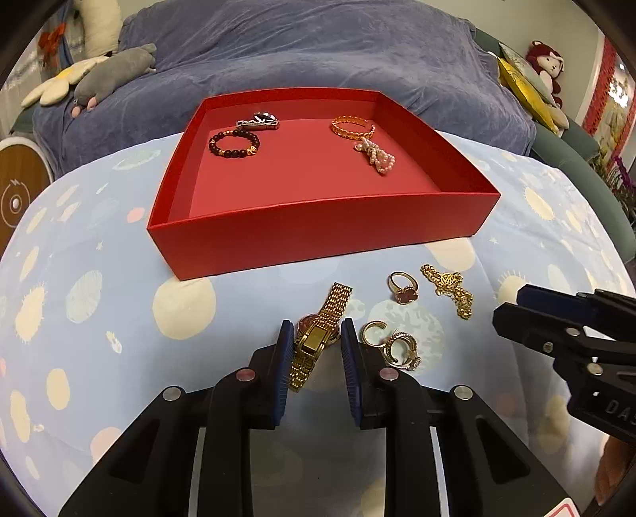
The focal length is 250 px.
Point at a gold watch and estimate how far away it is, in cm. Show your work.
Pixel: (310, 343)
Opposite edges: (306, 329), (327, 342)
Span in the image = sqrt((327 - 306)^2 + (342 - 329)^2) = 25 px
Physical span: about 1.2 cm
Depth = focal length * physical span / span in the image = 250 * 1.2 / 25 = 12.0 cm
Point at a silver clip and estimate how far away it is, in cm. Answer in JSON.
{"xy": [263, 121], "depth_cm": 26.2}
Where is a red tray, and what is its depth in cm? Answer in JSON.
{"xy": [235, 225], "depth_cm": 11.7}
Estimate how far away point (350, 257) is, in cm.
16.4
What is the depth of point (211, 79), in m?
0.534
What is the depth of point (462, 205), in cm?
14.8
